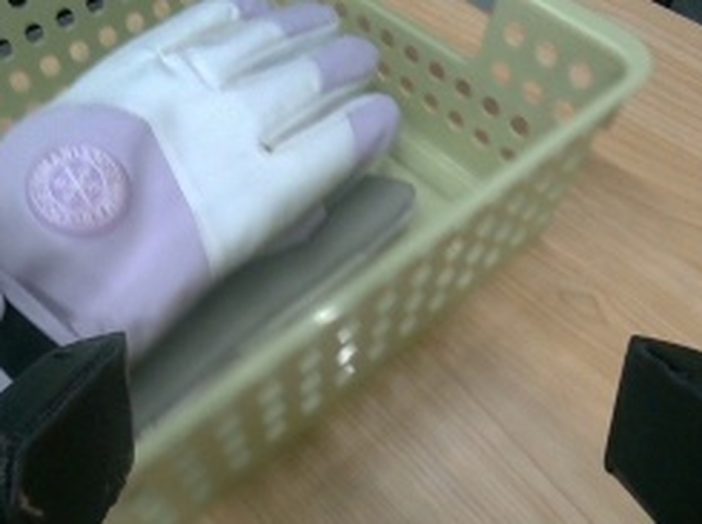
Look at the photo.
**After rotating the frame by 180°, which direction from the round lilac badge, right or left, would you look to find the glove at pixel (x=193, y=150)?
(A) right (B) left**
B

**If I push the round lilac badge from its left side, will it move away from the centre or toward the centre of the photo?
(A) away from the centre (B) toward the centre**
B

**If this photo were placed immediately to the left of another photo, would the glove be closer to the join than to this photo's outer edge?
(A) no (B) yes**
A

